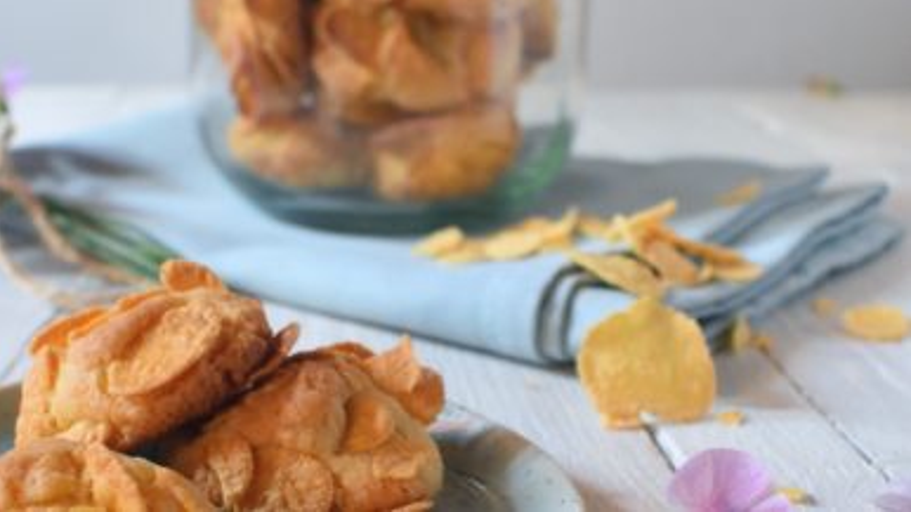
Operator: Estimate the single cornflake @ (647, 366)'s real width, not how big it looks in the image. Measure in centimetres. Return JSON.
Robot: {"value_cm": 3.0}
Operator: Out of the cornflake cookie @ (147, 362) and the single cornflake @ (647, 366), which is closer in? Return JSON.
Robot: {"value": "cornflake cookie"}
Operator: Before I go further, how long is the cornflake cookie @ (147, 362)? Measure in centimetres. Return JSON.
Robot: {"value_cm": 5.5}
